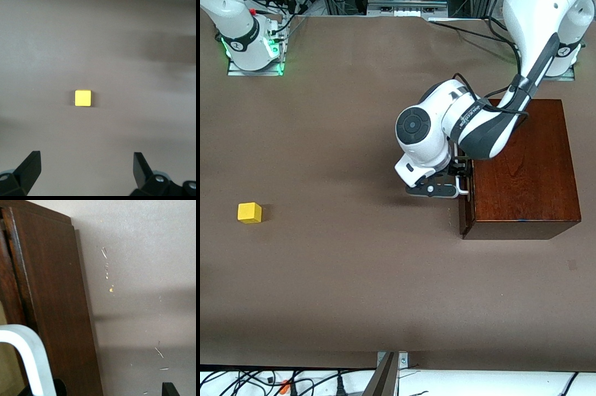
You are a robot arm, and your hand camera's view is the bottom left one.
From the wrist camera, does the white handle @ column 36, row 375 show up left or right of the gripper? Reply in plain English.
Confirmed: left.
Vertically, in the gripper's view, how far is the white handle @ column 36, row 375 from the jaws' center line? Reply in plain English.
26 millimeters up in the tool frame.
